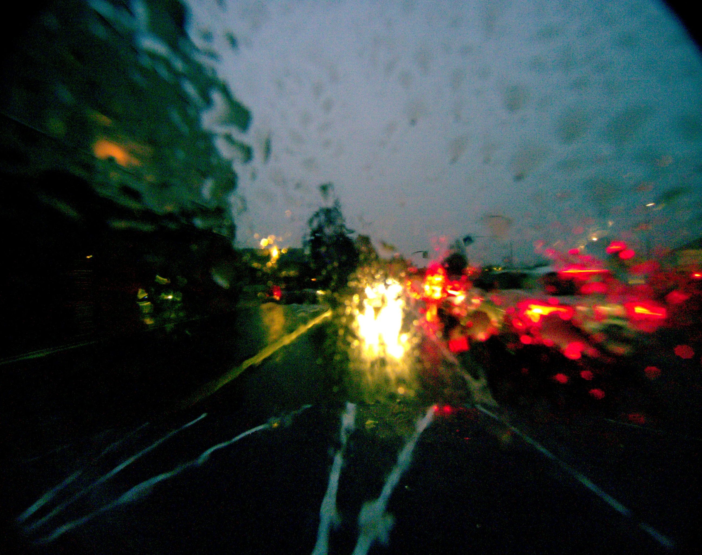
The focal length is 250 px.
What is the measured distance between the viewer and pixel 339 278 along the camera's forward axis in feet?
103

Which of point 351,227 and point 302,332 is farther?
point 351,227

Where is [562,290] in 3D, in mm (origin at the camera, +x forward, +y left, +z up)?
(3750, -3189, -149)

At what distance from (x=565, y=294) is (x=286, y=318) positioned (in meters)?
8.59

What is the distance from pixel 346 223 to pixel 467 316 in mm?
28991

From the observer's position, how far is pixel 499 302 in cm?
489

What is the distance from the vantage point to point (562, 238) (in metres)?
47.3

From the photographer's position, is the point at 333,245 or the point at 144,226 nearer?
the point at 144,226

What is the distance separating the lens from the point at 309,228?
33.0 m

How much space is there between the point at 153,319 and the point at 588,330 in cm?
1142

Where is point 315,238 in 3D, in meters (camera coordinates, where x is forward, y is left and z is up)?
(33.57, 5.07, 5.72)

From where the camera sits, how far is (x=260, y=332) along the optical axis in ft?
23.9

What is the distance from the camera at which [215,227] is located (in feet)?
33.1

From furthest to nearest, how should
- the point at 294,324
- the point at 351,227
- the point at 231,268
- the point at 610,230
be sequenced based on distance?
the point at 351,227
the point at 231,268
the point at 294,324
the point at 610,230

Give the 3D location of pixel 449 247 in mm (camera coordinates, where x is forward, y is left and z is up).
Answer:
(36380, -14291, 4778)

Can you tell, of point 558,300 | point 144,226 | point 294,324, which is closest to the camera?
point 558,300

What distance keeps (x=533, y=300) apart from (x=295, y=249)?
5927cm

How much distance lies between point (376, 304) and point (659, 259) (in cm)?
5483

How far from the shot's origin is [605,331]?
350 centimetres

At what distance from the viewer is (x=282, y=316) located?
1055 centimetres

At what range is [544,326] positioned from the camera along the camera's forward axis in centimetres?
374

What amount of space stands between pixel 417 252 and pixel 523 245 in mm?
16107
